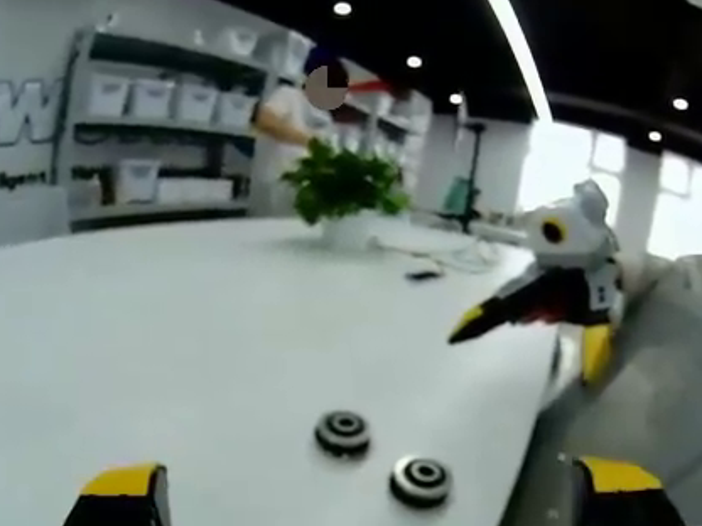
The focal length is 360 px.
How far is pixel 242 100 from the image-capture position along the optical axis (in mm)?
2309

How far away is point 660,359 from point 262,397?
35.5 cm

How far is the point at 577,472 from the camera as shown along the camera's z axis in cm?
8.9

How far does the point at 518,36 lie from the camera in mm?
2461

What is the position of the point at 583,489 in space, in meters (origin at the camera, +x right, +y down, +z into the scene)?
(0.072, 0.068, 0.077)

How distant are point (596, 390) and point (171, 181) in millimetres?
2643

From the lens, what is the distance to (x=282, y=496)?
0.637 ft

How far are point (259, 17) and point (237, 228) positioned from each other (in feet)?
8.74

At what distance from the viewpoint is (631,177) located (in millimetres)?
3627

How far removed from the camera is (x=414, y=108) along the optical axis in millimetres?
4128

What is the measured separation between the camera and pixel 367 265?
2.870ft

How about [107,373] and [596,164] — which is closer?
[107,373]

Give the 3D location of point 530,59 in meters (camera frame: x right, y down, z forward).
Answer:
(1.742, -2.091, 2.858)

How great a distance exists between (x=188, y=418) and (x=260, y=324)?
211 mm

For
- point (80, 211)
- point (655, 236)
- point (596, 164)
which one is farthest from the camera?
point (596, 164)

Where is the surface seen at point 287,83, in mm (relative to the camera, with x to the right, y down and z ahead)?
(-525, -1489, 2677)

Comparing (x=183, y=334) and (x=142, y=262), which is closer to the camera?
(x=183, y=334)

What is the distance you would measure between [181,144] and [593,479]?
3.02 metres

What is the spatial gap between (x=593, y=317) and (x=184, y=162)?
295.1 centimetres

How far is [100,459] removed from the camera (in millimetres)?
182

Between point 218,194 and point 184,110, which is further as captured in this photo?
point 218,194

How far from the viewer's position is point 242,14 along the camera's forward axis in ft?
8.35

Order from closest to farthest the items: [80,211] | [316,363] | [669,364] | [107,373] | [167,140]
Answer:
1. [669,364]
2. [107,373]
3. [316,363]
4. [80,211]
5. [167,140]
